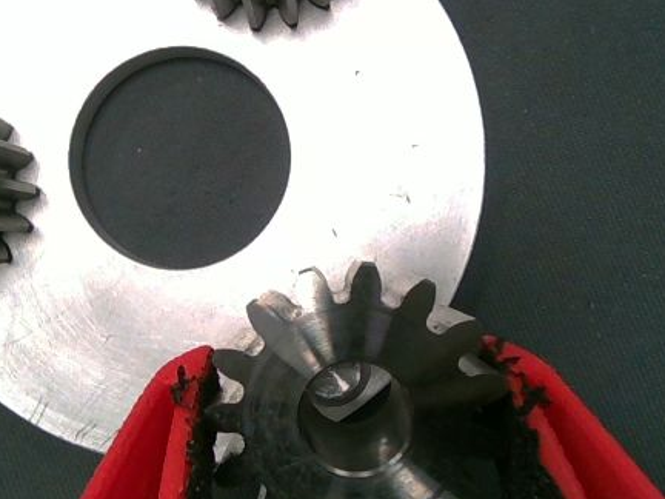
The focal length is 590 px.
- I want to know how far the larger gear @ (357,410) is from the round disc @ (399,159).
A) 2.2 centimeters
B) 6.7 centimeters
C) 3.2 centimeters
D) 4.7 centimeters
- B) 6.7 centimeters
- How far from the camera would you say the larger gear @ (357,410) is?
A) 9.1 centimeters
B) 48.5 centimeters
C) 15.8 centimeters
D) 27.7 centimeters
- A) 9.1 centimeters
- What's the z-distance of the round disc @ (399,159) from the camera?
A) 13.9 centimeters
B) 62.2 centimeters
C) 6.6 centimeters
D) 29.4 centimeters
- A) 13.9 centimeters
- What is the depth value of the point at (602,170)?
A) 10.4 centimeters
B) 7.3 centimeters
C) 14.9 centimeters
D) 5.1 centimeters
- C) 14.9 centimeters
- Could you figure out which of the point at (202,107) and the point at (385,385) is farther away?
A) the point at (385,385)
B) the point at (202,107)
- B) the point at (202,107)
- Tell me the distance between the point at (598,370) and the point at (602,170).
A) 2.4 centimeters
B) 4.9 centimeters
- B) 4.9 centimeters
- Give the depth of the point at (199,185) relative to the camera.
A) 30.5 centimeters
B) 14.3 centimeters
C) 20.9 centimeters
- B) 14.3 centimeters
